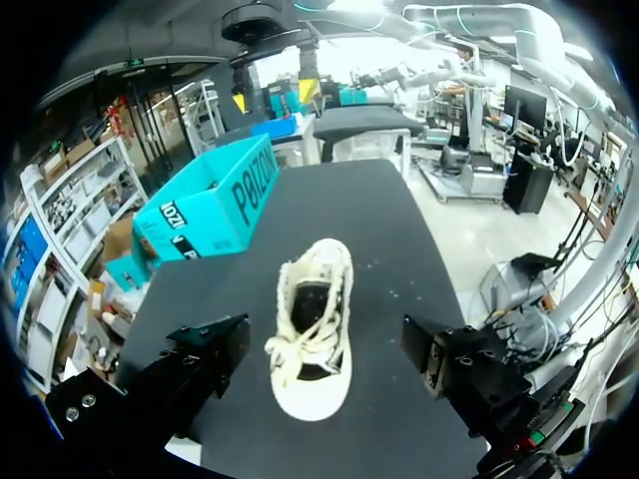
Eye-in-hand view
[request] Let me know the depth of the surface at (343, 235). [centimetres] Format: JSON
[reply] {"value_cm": 42.6}
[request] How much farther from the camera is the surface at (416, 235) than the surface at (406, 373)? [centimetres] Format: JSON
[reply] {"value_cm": 17.6}
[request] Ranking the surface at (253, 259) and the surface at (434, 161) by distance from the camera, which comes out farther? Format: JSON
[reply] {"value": "surface at (434, 161)"}
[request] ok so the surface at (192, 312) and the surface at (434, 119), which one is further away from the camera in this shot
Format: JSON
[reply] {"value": "surface at (434, 119)"}
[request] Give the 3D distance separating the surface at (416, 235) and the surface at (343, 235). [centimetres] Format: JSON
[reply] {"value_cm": 14.8}
